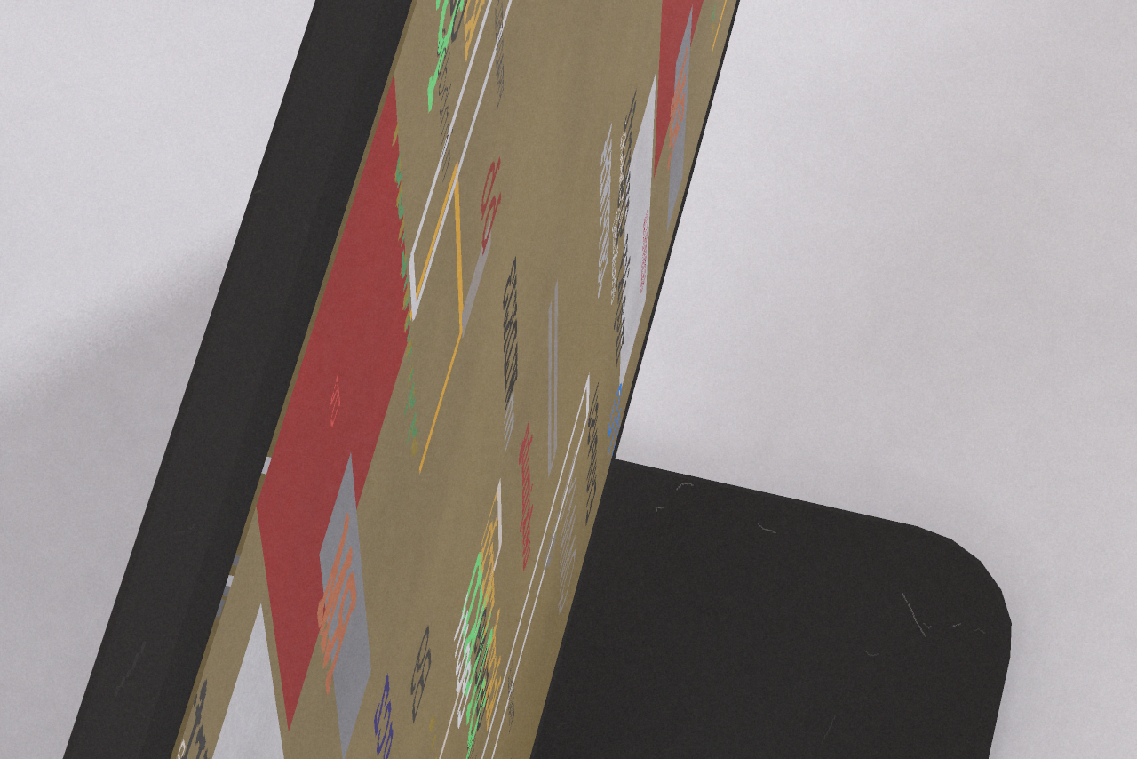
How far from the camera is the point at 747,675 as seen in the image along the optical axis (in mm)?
844

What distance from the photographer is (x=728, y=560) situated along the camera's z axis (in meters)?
0.857

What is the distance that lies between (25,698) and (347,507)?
42.1 centimetres

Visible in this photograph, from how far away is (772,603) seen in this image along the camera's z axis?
852 millimetres

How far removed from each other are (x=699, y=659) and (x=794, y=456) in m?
0.059

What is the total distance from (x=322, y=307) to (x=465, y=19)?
0.202 ft

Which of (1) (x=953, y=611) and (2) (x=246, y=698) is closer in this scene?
(2) (x=246, y=698)

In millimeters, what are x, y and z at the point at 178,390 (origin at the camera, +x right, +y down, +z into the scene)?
(-87, 2, 887)

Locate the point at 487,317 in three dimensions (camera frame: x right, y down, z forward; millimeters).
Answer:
(-11, -8, 523)

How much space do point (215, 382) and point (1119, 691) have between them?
49.8 centimetres

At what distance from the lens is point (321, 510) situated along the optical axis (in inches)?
16.78

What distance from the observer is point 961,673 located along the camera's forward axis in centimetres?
84.4

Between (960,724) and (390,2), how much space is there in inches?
18.03

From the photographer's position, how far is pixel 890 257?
35.59 inches

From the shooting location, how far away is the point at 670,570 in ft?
2.806

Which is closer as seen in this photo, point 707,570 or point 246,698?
point 246,698

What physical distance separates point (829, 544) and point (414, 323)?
405mm

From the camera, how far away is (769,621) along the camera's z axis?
85.0 centimetres

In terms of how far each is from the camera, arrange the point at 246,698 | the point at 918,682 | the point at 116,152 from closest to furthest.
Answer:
the point at 246,698 < the point at 918,682 < the point at 116,152

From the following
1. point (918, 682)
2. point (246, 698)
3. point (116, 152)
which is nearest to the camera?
point (246, 698)

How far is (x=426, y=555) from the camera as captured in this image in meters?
0.516

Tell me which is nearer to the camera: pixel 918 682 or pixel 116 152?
pixel 918 682

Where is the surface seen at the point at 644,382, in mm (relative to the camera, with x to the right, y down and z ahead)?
(17, 1, 888)
